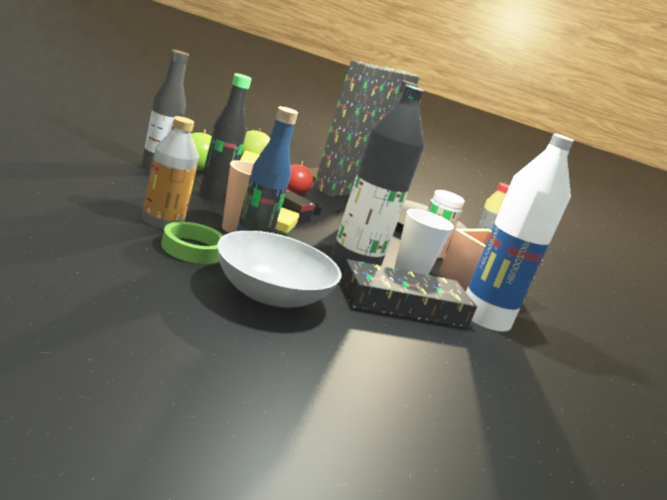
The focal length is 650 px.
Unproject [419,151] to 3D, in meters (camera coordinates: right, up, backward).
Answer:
(0.134, 0.154, -1.008)

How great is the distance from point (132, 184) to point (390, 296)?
1.710ft

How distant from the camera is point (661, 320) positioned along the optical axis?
4.356 ft

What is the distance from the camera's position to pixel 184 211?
3.362 feet

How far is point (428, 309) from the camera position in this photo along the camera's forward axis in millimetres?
979

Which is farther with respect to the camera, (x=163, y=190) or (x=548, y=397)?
(x=163, y=190)

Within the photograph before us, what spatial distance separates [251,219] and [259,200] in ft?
0.111

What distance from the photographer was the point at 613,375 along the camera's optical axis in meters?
1.008

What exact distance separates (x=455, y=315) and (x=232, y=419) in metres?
0.462

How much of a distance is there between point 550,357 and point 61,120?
3.569ft

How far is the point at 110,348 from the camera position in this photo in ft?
2.240

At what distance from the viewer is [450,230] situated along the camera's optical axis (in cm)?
108.6

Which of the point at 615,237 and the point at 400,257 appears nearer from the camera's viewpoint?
the point at 400,257

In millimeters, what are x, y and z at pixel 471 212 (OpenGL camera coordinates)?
(361, 97, -1691)

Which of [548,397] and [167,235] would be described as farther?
[167,235]

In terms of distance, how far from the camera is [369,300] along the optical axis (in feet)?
3.125

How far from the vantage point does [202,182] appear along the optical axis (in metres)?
1.188
